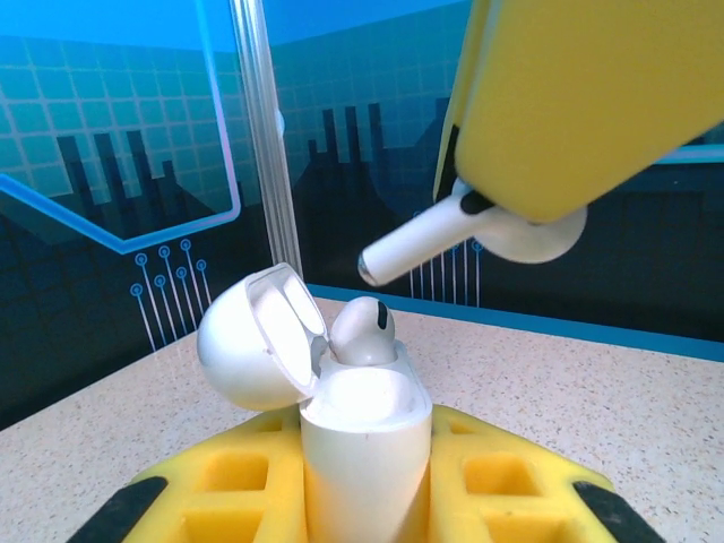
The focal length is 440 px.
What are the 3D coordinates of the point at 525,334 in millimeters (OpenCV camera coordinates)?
(207, 80, 555)

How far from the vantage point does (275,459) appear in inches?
2.74

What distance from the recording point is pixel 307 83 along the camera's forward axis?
0.702 m

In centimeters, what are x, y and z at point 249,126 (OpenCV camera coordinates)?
(-19.1, -24.6, 74.8)

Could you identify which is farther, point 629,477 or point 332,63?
point 332,63

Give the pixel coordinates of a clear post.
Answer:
[263,125]

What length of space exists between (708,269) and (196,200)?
0.681 meters

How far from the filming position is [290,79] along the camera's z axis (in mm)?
717

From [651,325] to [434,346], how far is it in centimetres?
26.9

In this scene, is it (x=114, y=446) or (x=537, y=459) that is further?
(x=114, y=446)

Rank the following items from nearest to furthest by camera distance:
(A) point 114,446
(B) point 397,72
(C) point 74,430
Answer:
(A) point 114,446 → (C) point 74,430 → (B) point 397,72

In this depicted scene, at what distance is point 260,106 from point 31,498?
0.600m

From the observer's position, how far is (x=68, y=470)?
401 millimetres

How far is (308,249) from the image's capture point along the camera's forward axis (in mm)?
817

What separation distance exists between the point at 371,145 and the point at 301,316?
0.620m

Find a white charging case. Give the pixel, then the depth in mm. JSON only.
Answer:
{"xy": [364, 436], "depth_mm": 60}

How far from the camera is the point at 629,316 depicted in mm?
551

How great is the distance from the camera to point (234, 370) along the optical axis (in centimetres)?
6.7

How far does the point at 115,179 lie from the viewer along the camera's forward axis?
1.888 ft
